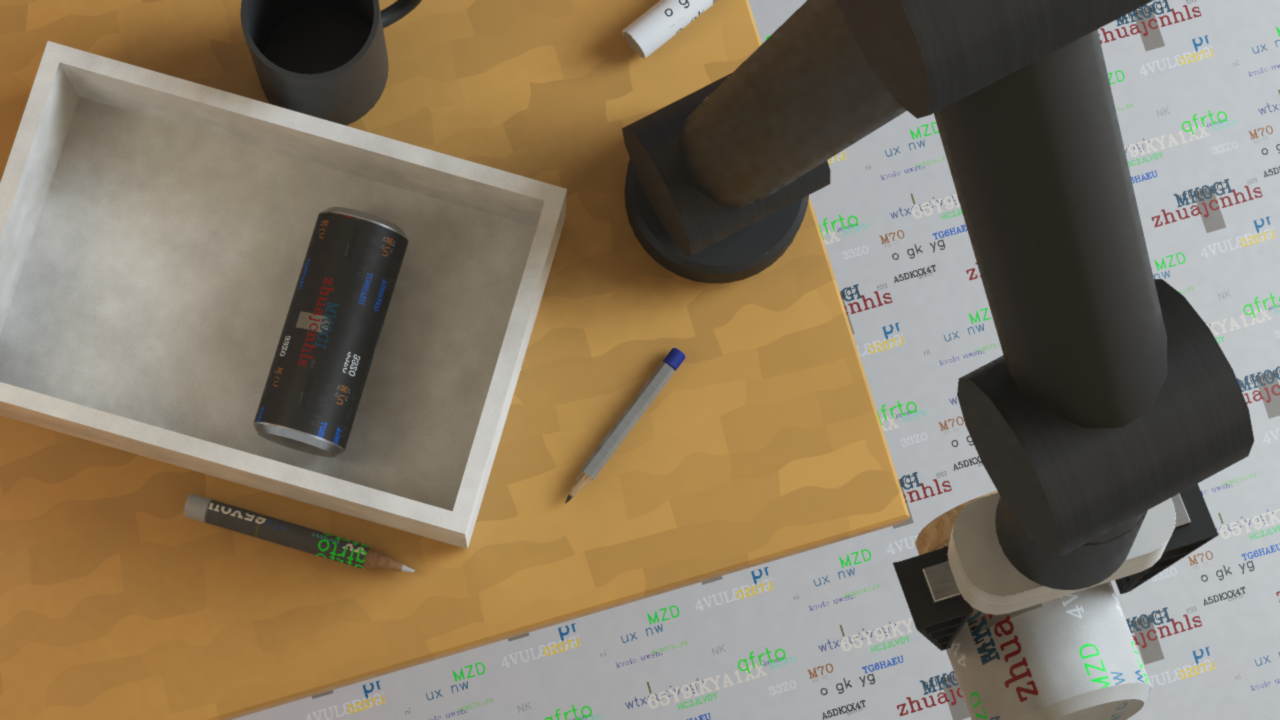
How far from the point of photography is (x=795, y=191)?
1549 millimetres

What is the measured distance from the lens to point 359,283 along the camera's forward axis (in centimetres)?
158.6

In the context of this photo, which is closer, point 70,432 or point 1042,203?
point 1042,203

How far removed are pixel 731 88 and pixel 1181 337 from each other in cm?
31.6

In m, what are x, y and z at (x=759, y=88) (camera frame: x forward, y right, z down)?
(1.251, 0.052, -0.119)

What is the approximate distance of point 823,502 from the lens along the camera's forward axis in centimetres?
163.0

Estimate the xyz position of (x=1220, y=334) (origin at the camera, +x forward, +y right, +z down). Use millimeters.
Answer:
(2589, 528, -23)

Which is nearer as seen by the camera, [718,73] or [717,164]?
[717,164]

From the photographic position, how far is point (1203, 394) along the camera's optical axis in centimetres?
109.2

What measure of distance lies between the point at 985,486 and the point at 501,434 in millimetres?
1007

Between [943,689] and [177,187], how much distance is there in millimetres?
1101

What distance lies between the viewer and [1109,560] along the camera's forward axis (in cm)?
121.5

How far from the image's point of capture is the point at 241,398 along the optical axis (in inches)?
63.92

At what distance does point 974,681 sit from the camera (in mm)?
1375

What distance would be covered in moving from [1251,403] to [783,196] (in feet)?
3.75

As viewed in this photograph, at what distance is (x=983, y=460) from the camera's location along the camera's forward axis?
1.16m

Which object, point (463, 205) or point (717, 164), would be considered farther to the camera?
point (463, 205)
